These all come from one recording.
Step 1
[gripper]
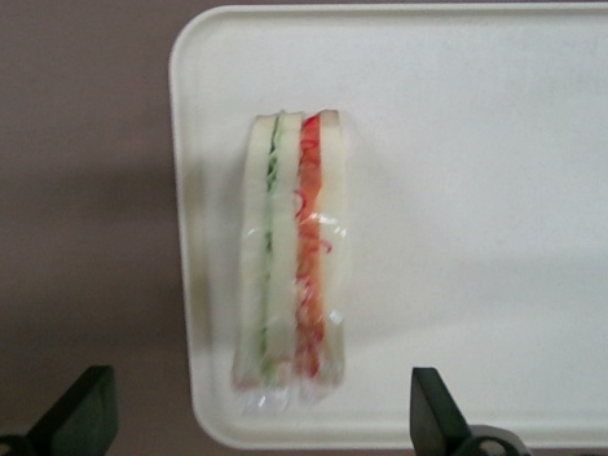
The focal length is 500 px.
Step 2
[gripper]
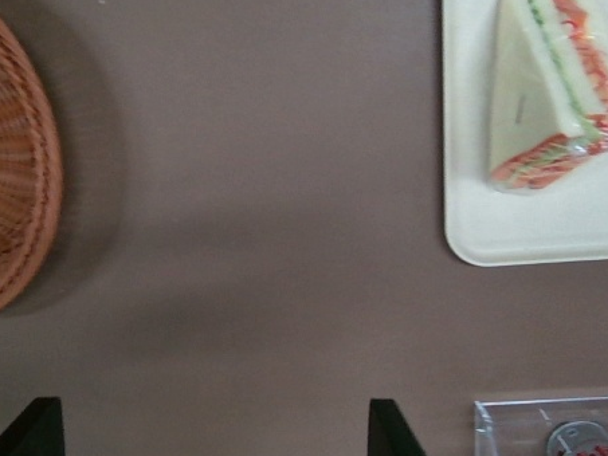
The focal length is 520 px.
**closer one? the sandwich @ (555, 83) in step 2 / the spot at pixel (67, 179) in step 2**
I'd say the sandwich @ (555, 83) in step 2.

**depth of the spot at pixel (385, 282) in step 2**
I'd say 44.1 centimetres.

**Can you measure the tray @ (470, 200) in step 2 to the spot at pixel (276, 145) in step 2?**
~15.8 centimetres

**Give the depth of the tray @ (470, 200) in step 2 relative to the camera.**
That's 41.9 centimetres.

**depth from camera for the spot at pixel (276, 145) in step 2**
Around 41.6 centimetres.

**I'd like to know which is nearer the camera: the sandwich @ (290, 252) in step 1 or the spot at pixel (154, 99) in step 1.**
The sandwich @ (290, 252) in step 1 is nearer the lens.

